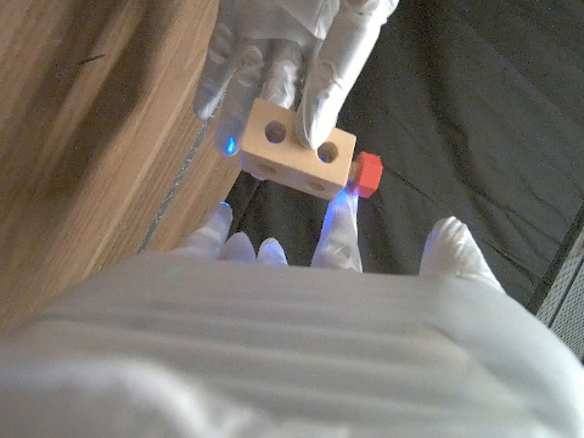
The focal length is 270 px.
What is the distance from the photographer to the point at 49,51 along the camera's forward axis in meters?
0.173

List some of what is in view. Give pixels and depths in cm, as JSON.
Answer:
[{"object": "small wooden block", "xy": [291, 147], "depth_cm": 17.0}, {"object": "red-headed screw", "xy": [366, 173], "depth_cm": 17.2}]

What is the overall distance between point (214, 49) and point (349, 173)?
0.143 metres

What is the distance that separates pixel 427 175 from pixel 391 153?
0.108 m

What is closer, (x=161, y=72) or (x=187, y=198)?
(x=161, y=72)

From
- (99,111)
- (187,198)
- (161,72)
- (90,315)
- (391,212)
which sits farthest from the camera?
(391,212)

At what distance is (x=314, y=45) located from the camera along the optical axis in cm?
19.5

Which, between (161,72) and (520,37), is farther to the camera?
(520,37)

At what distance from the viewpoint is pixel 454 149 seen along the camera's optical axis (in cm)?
67.7

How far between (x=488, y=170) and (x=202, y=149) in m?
0.693

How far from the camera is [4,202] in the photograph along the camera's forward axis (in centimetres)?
19.2

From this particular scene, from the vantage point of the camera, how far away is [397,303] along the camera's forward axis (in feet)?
0.218

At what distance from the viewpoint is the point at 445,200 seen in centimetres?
67.5

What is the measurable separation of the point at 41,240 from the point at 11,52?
137 mm

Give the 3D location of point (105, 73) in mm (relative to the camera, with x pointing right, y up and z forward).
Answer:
(-138, 100, 213)

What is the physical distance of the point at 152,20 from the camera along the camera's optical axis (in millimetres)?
227

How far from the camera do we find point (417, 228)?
2.210ft

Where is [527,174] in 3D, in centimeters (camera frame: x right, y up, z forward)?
(61.6, 10.7, 67.6)
